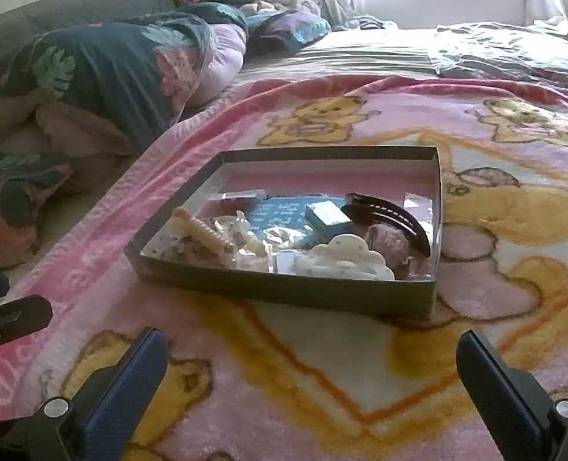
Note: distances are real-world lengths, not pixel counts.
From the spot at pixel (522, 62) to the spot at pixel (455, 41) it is forty centimetres.
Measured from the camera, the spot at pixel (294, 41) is one hundred twenty-six centimetres away.
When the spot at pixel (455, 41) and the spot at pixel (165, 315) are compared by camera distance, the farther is the spot at pixel (455, 41).
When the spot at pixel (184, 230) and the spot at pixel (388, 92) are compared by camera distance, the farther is the spot at pixel (388, 92).
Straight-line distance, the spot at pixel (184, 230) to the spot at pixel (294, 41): one hundred seventeen centimetres.
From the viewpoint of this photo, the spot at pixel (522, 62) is seventy-six centimetres away.
